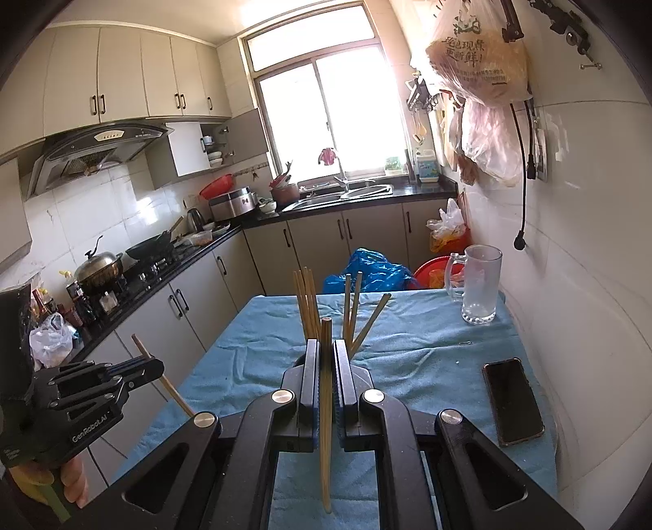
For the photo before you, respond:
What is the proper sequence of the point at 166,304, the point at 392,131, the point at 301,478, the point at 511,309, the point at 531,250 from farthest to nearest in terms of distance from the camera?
the point at 392,131 → the point at 166,304 → the point at 511,309 → the point at 531,250 → the point at 301,478

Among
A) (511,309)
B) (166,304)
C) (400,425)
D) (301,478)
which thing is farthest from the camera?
(166,304)

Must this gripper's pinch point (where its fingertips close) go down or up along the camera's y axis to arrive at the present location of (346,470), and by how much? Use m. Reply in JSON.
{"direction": "down", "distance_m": 0.223}

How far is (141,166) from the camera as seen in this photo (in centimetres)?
132.9

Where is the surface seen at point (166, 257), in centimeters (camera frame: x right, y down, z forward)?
(-93.6, -14.6, 130.3)

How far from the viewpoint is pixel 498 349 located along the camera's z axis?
0.376 metres

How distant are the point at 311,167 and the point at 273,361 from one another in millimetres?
1880

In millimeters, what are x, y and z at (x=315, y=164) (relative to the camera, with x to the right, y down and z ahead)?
(-52, -1005, 1973)

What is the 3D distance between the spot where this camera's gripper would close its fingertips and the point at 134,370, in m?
0.160

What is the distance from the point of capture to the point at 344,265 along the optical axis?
1.645 m

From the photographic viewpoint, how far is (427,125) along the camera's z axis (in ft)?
4.530

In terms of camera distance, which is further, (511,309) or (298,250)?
(298,250)

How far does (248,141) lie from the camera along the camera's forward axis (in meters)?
1.880

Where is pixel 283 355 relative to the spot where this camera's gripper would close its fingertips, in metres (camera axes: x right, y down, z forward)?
(-0.081, 0.120, 0.387)

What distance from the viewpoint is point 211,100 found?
1.504 meters

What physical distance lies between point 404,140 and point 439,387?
1864 mm

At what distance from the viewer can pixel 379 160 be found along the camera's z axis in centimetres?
181.0

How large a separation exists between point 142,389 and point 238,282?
0.965 m

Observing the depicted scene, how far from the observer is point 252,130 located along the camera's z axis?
1823mm

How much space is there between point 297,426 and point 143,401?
1.216 metres

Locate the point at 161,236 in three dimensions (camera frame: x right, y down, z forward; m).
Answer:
(-0.883, -0.253, 1.170)

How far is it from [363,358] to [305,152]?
195.2 centimetres

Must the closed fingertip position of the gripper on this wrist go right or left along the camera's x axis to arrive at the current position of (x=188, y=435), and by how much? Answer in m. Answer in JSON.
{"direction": "left", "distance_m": 0.041}

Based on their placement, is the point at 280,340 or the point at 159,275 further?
the point at 159,275

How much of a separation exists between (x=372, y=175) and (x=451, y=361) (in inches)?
70.27

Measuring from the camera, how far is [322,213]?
4.942 feet

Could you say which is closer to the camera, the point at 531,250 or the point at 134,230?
the point at 531,250
